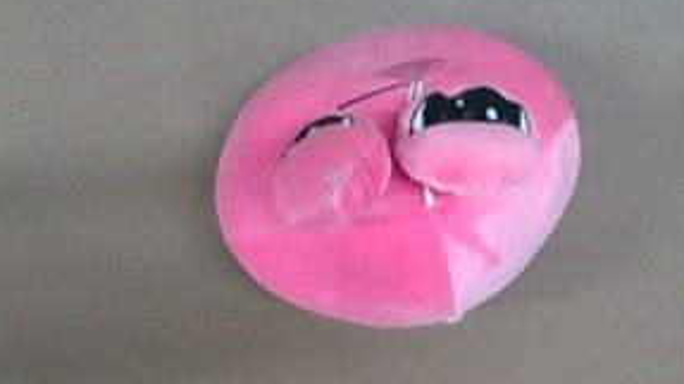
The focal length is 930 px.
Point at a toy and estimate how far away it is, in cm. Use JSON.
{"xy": [401, 170], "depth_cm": 38.8}
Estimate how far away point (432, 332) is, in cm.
57.2
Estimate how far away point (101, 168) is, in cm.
55.2
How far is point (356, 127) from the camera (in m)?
0.368
